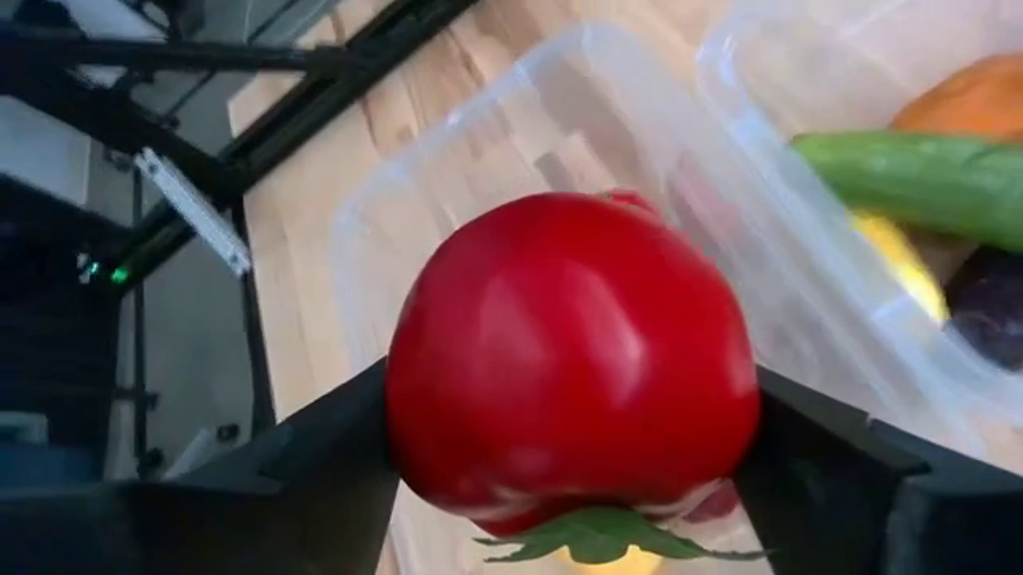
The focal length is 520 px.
To fit around the red tomato located at (573, 398), the fingers should spread 6cm.
